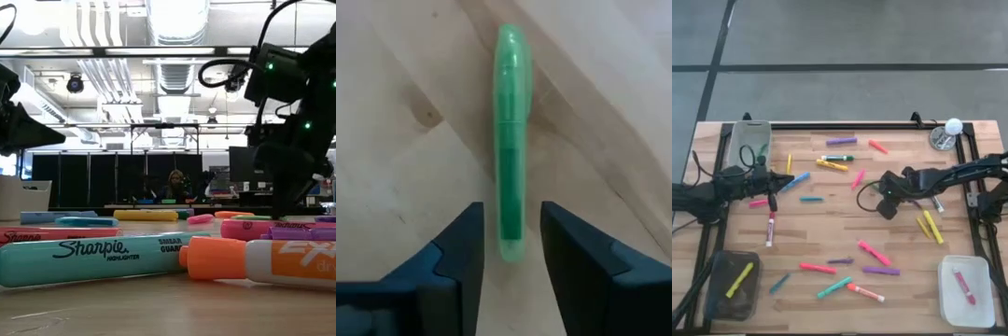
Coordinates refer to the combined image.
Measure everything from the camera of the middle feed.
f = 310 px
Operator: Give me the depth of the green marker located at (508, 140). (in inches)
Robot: Approximately 5 in.
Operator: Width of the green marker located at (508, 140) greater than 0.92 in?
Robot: No.
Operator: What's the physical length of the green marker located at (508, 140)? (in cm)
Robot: Approximately 10 cm.
